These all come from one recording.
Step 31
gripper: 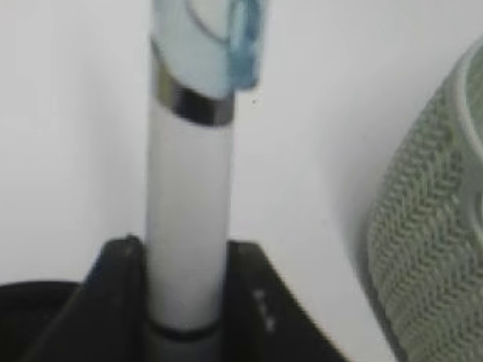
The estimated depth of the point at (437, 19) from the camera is 342 mm.
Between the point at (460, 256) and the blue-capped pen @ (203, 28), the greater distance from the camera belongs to the point at (460, 256).
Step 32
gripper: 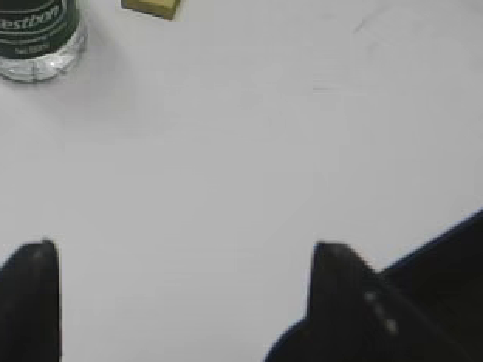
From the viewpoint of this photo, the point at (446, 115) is 412 mm away.
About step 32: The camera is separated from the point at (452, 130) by 409 mm.
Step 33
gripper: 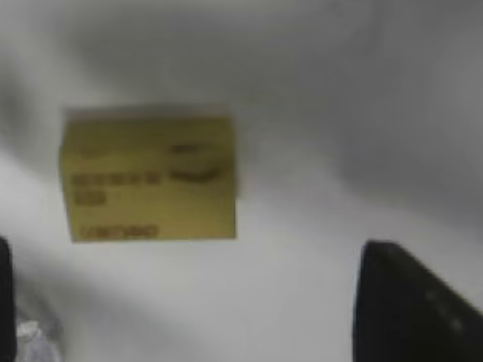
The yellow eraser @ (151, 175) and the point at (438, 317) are 61 mm apart.
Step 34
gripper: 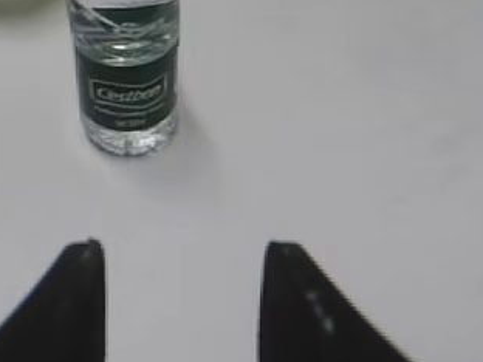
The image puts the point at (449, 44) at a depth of 523 mm.
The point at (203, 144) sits 452 mm from the camera.
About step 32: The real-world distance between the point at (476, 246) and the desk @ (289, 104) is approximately 833 mm.
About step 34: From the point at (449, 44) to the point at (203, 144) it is 190 mm.
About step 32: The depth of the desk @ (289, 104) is 408 mm.
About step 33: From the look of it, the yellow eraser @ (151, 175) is 140 mm from the camera.
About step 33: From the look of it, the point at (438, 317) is 98 mm from the camera.
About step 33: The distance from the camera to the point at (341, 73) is 140 mm.
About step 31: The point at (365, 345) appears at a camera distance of 258 mm.
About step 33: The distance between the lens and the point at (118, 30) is 133 mm.
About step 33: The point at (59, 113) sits 143 mm from the camera.
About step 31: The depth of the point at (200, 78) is 86 mm.
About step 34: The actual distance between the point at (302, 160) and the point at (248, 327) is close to 111 mm.
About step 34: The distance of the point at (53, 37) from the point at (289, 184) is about 190 mm.
